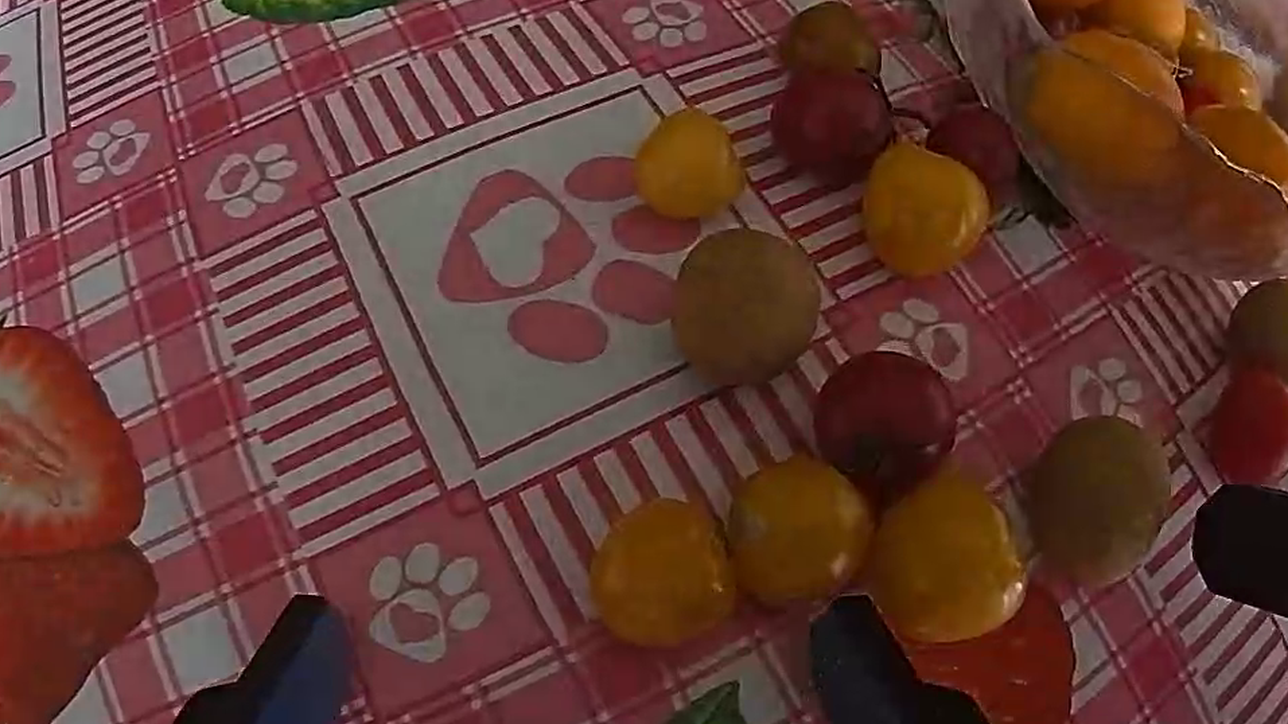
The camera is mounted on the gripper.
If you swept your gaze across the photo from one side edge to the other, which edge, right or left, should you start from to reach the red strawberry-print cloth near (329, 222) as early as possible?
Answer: left
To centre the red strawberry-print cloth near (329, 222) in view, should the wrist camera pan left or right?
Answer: left
